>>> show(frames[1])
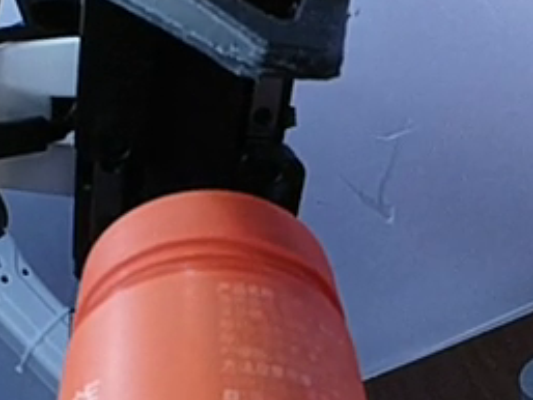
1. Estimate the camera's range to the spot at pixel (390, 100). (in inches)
That's 26.3 inches.
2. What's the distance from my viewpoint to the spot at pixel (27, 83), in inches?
I'd say 8.0 inches.
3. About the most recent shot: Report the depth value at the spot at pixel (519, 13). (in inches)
Approximately 25.5 inches.
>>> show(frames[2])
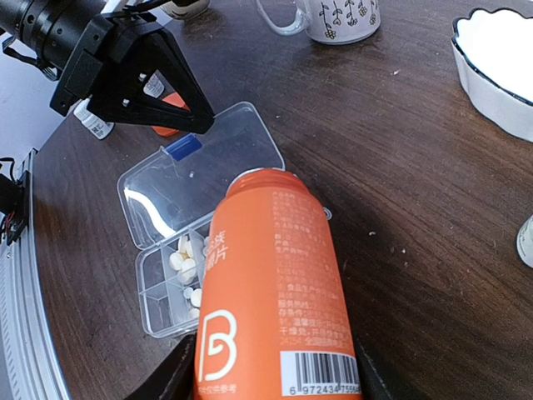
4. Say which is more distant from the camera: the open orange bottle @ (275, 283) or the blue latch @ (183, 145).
The blue latch is further.
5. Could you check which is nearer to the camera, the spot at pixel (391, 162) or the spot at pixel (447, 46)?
The spot at pixel (391, 162) sits closer.
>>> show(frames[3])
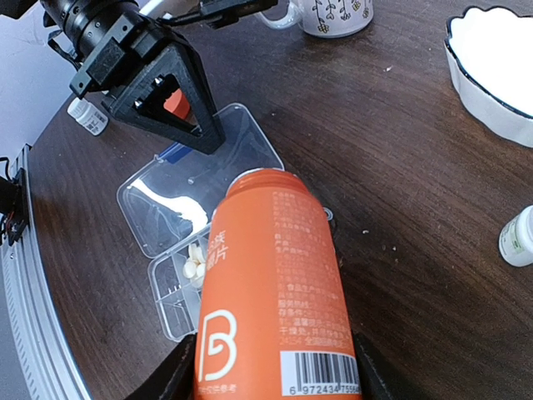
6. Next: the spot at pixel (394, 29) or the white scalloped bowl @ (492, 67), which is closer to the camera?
The white scalloped bowl @ (492, 67) sits closer.
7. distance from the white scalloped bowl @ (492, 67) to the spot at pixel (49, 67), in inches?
Approximately 30.8 inches.
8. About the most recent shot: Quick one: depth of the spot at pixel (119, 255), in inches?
9.4 inches from the camera.
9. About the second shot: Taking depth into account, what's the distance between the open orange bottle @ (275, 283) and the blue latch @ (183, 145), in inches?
Somewhere around 6.3 inches.
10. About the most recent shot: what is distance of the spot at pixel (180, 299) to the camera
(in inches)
Close to 7.2 inches.
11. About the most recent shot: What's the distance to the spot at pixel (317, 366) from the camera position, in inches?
Maybe 2.4 inches.
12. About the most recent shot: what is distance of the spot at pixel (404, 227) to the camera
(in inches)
The depth is 6.5 inches.
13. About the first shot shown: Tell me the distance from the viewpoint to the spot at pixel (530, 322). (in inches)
Estimated at 26.7 inches.
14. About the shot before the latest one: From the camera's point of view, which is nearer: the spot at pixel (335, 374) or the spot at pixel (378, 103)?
Going with the spot at pixel (335, 374).
